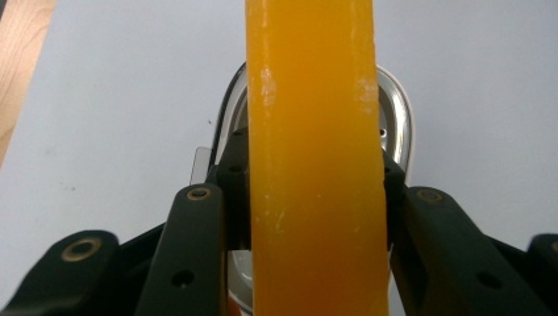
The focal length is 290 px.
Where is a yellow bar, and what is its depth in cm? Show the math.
Location: (316, 163)
Edges: (250, 159), (381, 155)
Apparent span = sqrt((381 - 250)**2 + (159 - 155)**2) = 131 px
Actual span ~ 3.4 cm
Depth = focal length * actual span / apparent span = 290 * 3.4 / 131 = 7.5 cm
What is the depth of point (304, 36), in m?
0.074
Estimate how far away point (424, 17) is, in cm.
17.6
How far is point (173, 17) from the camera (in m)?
0.197
